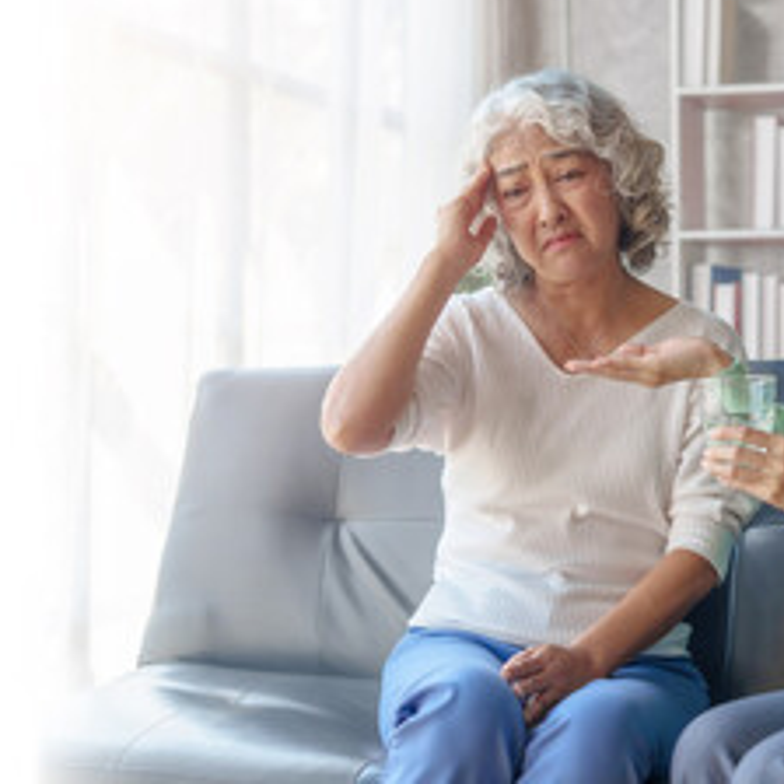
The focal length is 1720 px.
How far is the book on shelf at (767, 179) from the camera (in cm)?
459.0
